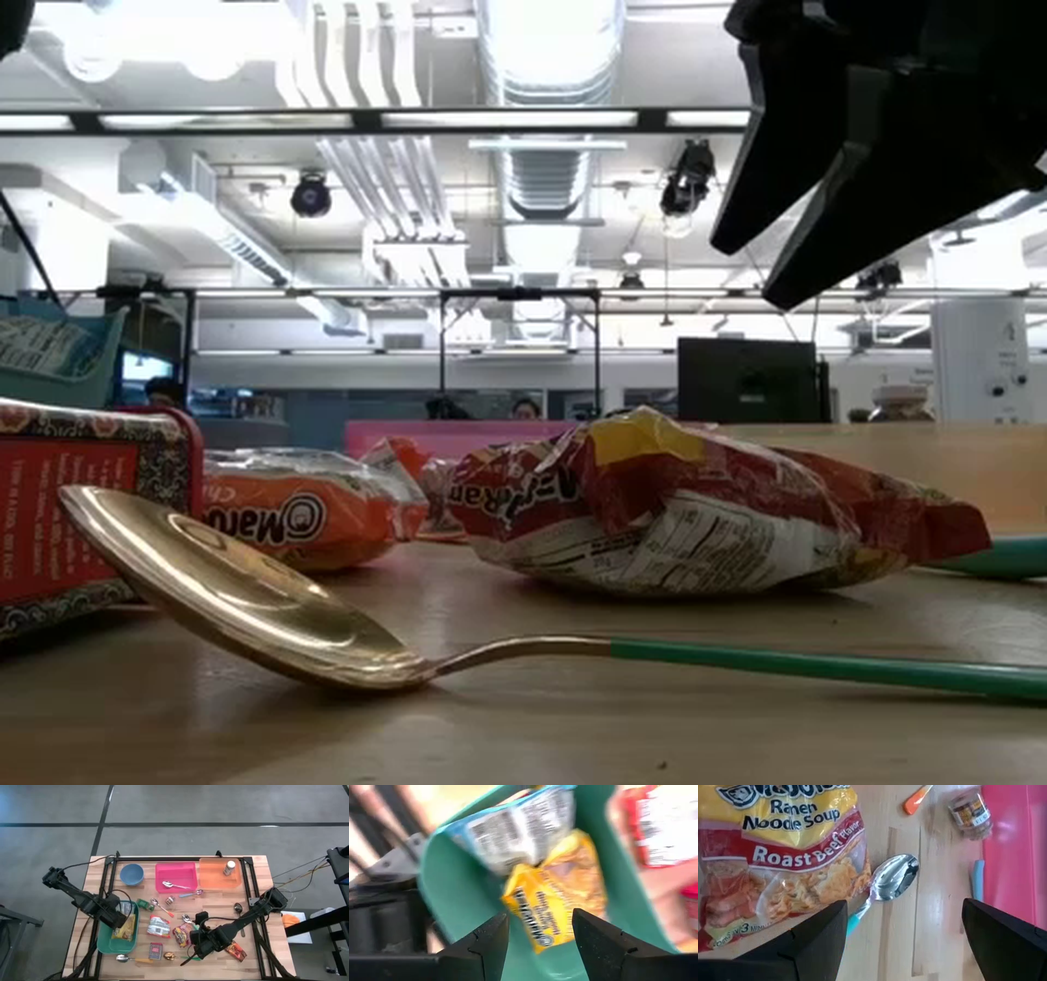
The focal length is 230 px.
1. The surface at x=994, y=813 closer than the red Roast Beef ramen packet seen at x=777, y=852? True or false?
False.
2. Of the surface at x=998, y=925 and the teal-handled spoon seen at x=894, y=879, is the latter farther from the camera? True or false?
True.
3. how far away is the jar seen at x=969, y=812 from the camera in this shot
Tell me briefly.
Roughly 266 millimeters from the viewpoint.
4. Estimate the camera's range to the surface at x=1020, y=830. Tell me briefly.
Maybe 280 millimeters.
5. distance from camera to the surface at x=700, y=950? Tell me briefly.
About 138 millimeters from the camera.
6. At what distance from the camera does the surface at x=797, y=952 appear? Tell me briefly.
Looks like 63 millimeters.
7. Which is the closer of the two, the surface at x=747, y=922 or the surface at x=932, y=795? Answer in a sentence.
I'd say the surface at x=747, y=922.
